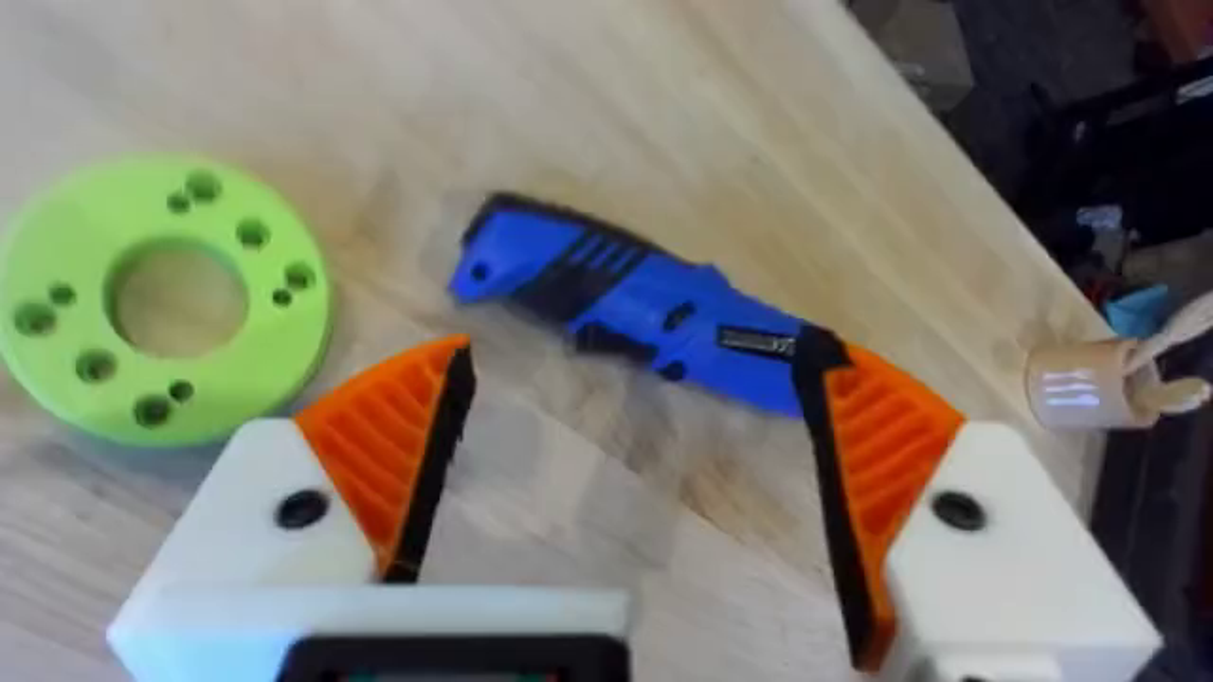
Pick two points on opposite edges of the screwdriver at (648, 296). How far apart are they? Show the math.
Actual span ~ 4.5 cm
Edges: (626, 358), (664, 253)
Span in the image = sqrt((664 - 626)**2 + (358 - 253)**2) = 112 px
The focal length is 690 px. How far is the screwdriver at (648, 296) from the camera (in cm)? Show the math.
Depth = focal length * actual span / span in the image = 690 * 4.5 / 112 = 27.7 cm
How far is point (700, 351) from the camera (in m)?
0.28
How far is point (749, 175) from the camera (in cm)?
36.2
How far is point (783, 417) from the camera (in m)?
0.35
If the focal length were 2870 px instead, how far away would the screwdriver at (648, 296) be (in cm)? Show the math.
Depth = focal length * actual span / span in the image = 2870 * 4.5 / 112 = 115.3 cm
